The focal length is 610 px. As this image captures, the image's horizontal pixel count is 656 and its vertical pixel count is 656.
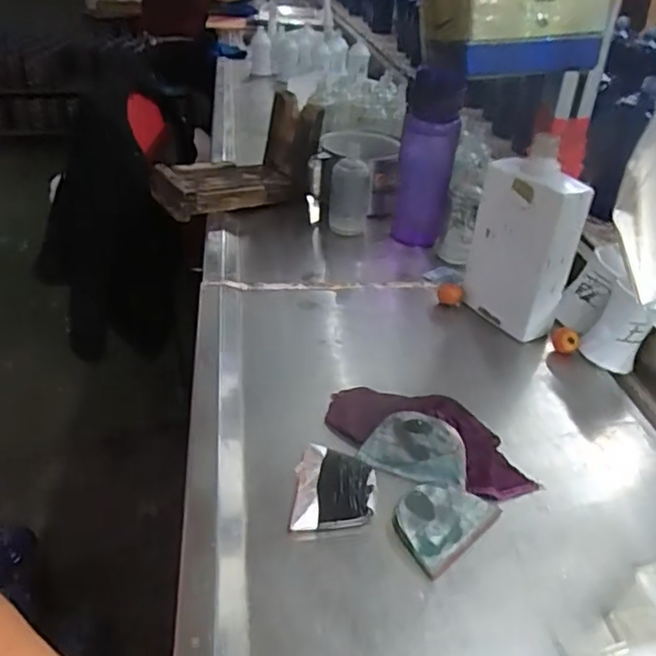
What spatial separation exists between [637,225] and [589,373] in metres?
0.234

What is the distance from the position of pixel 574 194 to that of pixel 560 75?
0.120 m

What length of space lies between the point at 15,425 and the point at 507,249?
1435 mm

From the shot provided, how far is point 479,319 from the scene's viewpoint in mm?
727

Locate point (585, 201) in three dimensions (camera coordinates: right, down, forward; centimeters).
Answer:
(24.9, -12.2, 59.2)

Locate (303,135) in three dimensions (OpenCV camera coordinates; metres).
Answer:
(-0.037, -0.296, 0.944)

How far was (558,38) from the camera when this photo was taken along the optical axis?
1.842 ft

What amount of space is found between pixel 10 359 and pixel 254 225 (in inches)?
45.73

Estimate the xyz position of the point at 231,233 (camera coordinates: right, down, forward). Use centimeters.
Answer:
(-14.0, -13.6, 88.5)

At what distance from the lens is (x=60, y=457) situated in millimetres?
1269

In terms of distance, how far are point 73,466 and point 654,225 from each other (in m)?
1.146

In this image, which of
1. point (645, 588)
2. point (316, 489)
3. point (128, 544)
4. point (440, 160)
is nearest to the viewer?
point (645, 588)

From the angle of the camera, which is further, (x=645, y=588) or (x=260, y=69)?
(x=260, y=69)

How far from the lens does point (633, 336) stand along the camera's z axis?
2.061 feet

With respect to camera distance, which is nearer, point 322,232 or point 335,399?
point 335,399

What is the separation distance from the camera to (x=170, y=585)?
995 mm

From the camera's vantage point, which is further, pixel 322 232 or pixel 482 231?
pixel 322 232

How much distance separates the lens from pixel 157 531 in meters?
1.054

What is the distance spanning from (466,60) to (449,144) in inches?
9.12

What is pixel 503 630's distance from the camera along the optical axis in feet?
1.300

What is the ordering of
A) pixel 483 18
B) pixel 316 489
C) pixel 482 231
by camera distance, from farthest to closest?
pixel 482 231 > pixel 483 18 > pixel 316 489

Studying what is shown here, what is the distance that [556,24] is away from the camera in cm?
55.7

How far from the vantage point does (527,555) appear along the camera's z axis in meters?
0.443
